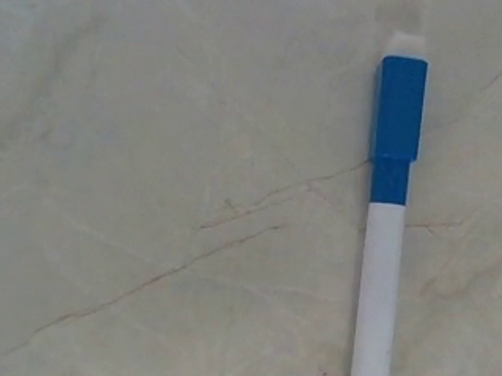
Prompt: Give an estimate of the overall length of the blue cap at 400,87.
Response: Best guess, 3.5 centimetres.

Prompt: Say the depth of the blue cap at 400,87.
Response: 14.7 centimetres or so.

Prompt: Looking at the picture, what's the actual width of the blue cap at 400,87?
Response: 1.1 centimetres, roughly.

